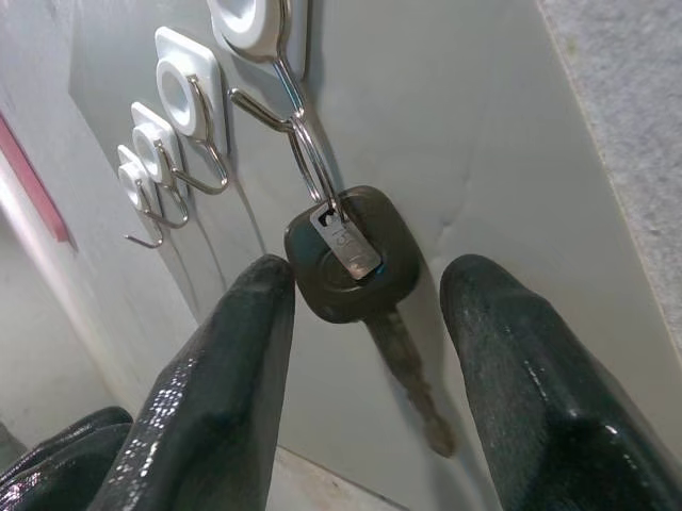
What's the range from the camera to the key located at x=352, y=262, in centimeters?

10.6

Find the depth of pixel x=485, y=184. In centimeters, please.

9.3

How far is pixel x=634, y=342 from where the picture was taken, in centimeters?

8.3

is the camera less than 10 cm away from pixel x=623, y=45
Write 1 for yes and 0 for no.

1

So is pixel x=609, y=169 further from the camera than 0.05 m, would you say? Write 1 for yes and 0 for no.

1

